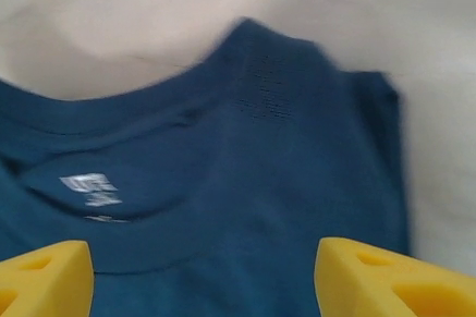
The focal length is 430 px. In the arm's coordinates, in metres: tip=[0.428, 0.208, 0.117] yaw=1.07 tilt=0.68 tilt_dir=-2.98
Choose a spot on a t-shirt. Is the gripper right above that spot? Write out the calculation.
T-shirt: pixel (180, 198)
Where the gripper would land: (297, 199)
Offset right in the image ≈ -0.051 m
Offset up in the image ≈ -0.002 m
Image right, in the arm's axes = (cos(yaw), sin(yaw)) = (cos(1.07), sin(1.07)) = (0.480, 0.877)
Image up, in the arm's axes = (-sin(yaw), cos(yaw)) = (-0.877, 0.480)
Move = offset right * image right + offset up * image up = -0.051 * (0.480, 0.877) + (-0.002) * (-0.877, 0.480) = (-0.023, -0.046) m
Target = tip + move = (0.428, 0.208) + (-0.023, -0.046) = (0.405, 0.162) m
Distance to move = sqrt((-0.023)^2 + (-0.046)^2) = 0.051 m
Lined up (within 0.02 m)? 0.051 >= 0.02, so no
